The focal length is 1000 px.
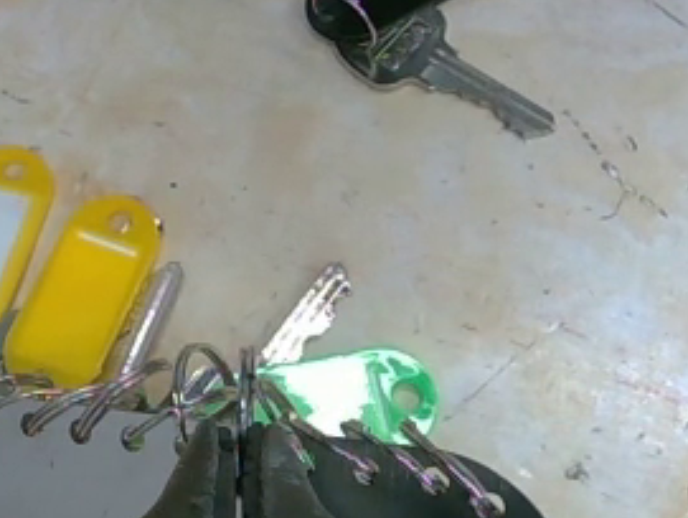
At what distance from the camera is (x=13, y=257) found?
0.709ft

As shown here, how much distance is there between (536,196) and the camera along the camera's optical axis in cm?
22.1

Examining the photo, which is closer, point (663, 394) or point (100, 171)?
point (663, 394)

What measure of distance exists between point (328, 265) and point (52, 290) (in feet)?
0.197

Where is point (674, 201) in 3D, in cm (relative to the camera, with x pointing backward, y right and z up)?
(-21.9, 6.9, 1.2)

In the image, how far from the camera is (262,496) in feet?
0.364

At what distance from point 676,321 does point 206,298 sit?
97mm

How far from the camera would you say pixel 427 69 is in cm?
23.2

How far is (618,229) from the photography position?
0.217 m

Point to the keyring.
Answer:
(242,379)

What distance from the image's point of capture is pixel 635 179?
221 millimetres

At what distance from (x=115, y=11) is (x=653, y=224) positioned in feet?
0.447

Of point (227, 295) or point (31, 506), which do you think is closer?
point (31, 506)

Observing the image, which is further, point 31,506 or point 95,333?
point 95,333

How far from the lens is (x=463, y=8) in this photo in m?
0.241

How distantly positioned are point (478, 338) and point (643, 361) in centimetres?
3.3

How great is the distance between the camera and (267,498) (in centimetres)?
11.0

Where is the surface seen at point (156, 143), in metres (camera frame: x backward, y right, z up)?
(-0.230, -0.044, 0.027)
